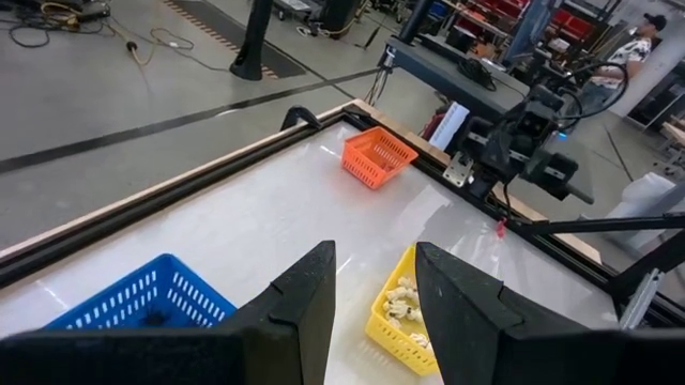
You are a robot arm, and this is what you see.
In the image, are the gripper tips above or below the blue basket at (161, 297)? above
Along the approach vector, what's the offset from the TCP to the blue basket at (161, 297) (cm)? around 20.6 cm
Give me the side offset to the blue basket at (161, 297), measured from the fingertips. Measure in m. 0.205 m to the left
